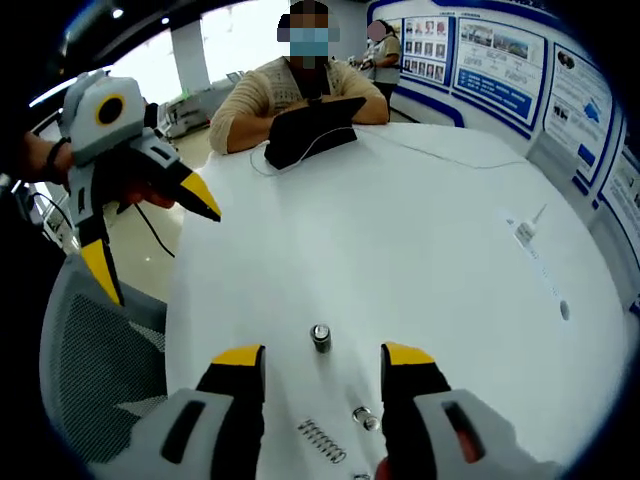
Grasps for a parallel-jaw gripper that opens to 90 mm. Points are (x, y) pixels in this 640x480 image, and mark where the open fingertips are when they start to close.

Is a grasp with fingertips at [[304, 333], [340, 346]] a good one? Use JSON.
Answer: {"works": true}

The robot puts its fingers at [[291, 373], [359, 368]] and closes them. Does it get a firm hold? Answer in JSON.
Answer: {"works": false, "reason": "misses"}

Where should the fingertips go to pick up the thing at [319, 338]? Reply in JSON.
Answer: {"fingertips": [[321, 359], [322, 324]]}

